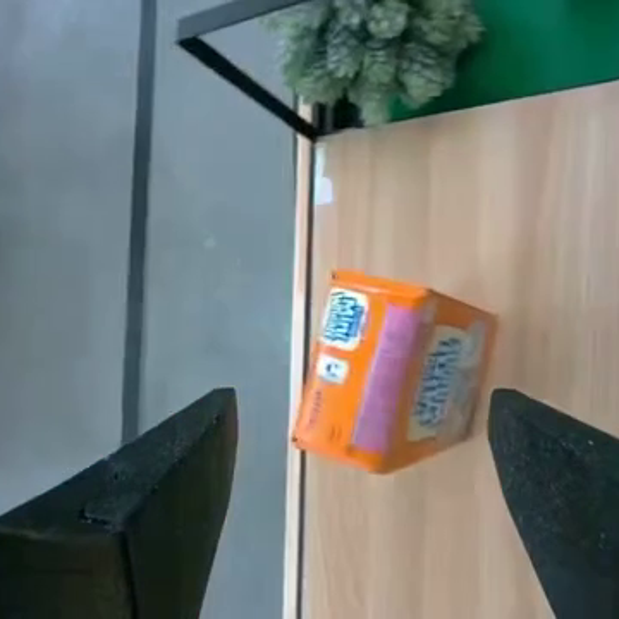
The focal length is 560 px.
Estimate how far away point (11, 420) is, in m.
1.88
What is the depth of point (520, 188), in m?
0.30
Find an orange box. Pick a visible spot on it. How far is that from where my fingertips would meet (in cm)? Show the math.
Where the fingertips would meet: pixel (366, 412), depth ≈ 11.0 cm
Orange box: pixel (403, 349), depth ≈ 20.5 cm
Ahead = object depth - fingertip depth = 20.5 - 11.0 = 9.5 cm
Right of the fingertips ≈ 2.2 cm
Down from the fingertips ≈ -0.6 cm
Straight-line distance = √(ahead² + right² + down²) = √(9.5² + 2.2² + (-0.6)²) = 9.8 cm
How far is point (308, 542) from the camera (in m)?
0.35
